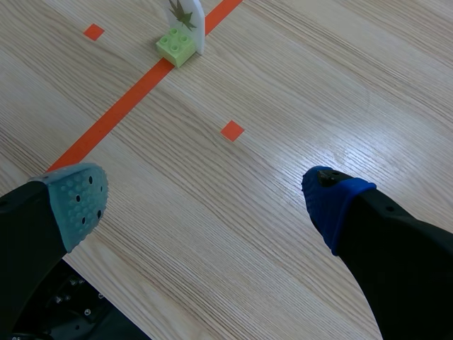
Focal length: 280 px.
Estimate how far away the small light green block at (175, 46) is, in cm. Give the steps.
Actual size ≈ 3.8 cm
Edges: (164, 35), (188, 59)
Apparent size = √((188 - 164)² + (59 - 35)²) = 34 px
Depth = focal length × actual size / apparent size = 280 × 3.8 / 34 = 31.3 cm
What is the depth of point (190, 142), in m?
0.309
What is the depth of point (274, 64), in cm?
34.7
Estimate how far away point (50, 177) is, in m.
0.092
